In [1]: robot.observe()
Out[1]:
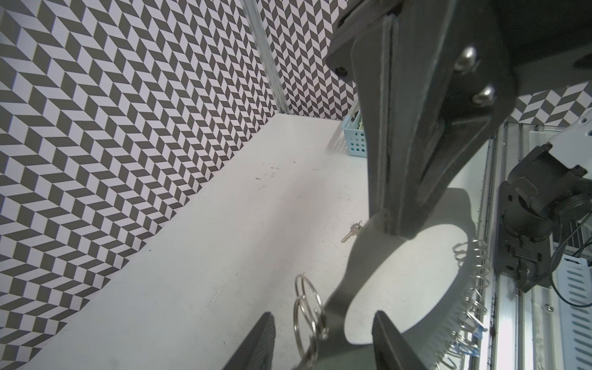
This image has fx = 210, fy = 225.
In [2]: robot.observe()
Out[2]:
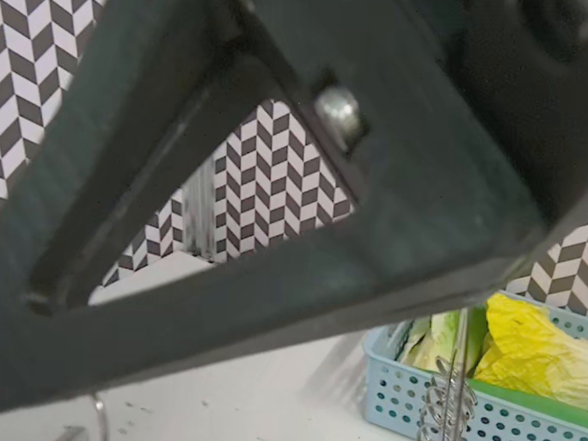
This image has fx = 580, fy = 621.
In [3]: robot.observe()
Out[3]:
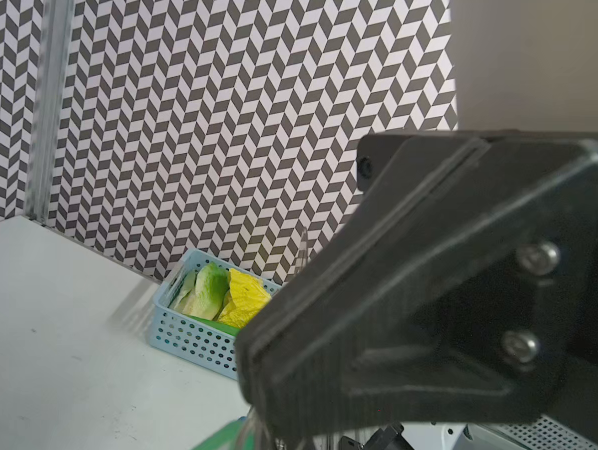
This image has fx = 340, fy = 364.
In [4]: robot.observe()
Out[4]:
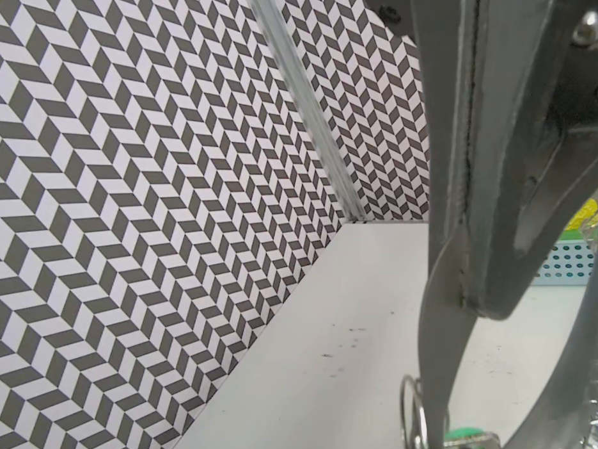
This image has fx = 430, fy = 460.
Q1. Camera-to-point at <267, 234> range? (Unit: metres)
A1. 0.765

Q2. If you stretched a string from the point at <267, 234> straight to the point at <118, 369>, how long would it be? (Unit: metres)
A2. 0.273

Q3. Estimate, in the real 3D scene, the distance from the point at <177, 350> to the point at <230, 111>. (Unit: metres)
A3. 0.333

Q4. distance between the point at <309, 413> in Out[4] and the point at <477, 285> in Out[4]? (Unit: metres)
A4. 0.537

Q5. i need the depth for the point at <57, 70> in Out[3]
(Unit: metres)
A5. 0.577

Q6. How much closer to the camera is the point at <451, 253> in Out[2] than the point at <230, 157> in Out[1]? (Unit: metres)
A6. 0.603

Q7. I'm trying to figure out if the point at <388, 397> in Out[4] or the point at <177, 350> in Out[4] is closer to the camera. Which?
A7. point at <388, 397> in Out[4]

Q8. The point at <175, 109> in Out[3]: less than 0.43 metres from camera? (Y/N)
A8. N

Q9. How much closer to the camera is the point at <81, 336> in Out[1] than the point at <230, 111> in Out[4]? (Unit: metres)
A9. 0.291

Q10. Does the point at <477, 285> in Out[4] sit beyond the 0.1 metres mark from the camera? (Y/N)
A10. N

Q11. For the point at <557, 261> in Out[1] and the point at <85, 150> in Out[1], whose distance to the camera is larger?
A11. point at <85, 150> in Out[1]

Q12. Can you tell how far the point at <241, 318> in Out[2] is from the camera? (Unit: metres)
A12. 0.077

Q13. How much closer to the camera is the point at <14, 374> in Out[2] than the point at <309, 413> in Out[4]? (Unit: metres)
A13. 0.491

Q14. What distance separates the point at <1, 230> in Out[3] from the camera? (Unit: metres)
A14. 0.562

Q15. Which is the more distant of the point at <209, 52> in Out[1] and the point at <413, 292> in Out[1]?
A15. point at <209, 52> in Out[1]

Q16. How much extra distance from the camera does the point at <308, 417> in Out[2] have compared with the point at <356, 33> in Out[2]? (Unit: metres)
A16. 0.483

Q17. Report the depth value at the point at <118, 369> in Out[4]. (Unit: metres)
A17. 0.613

